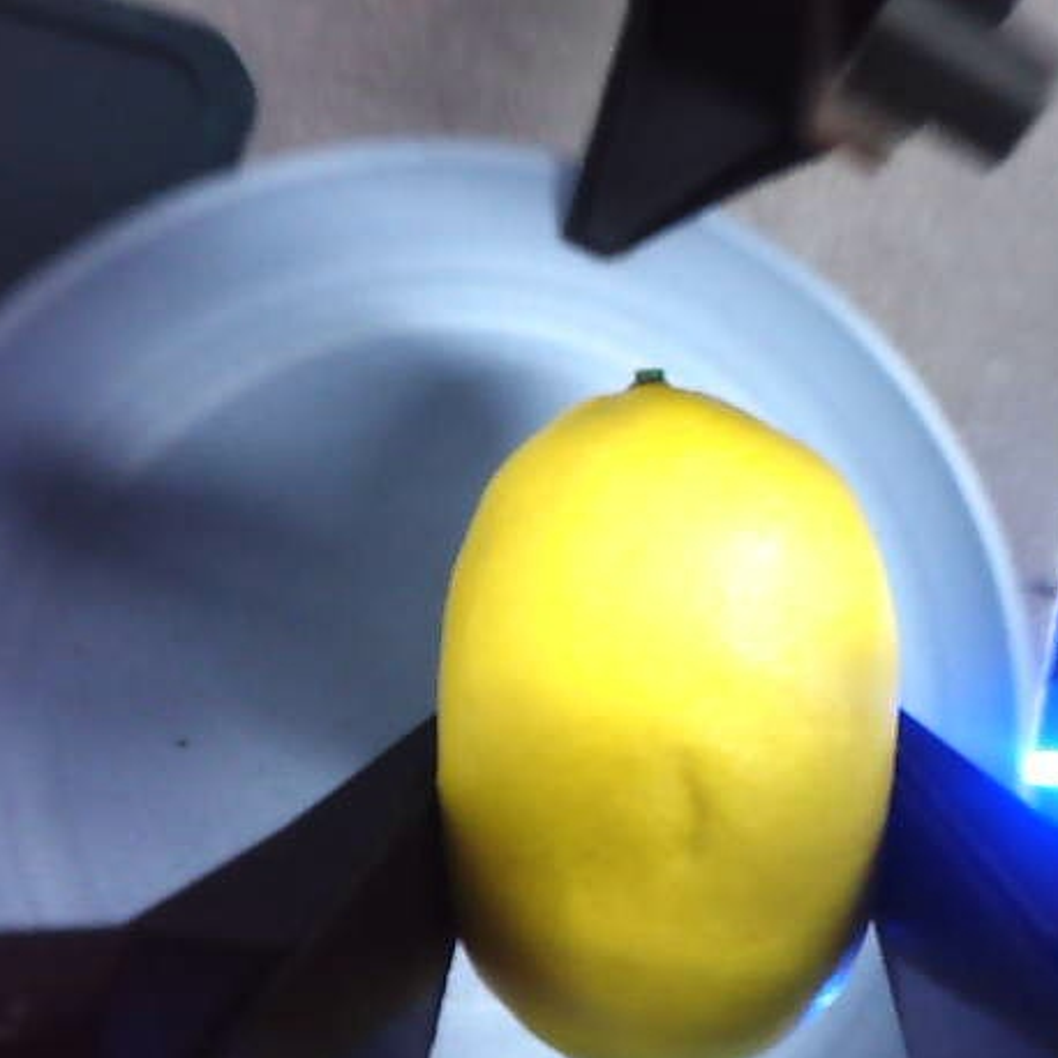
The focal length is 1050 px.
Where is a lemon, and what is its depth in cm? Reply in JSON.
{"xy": [671, 650], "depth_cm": 9.8}
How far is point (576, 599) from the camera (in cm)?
10.0
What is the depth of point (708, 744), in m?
0.098
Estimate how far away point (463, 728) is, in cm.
10.8
